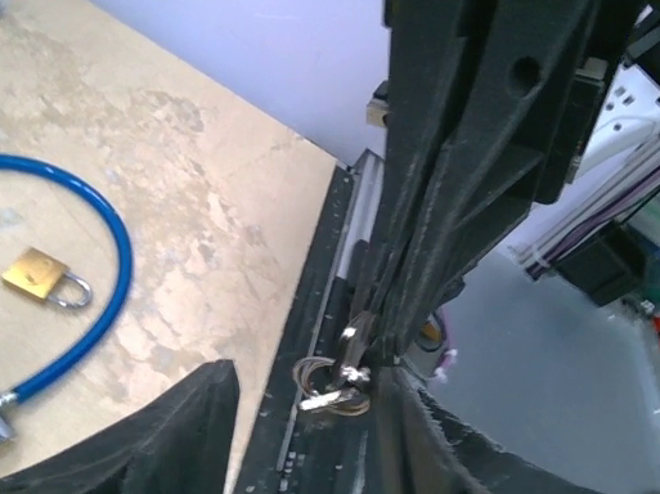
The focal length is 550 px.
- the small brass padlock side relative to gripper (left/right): left
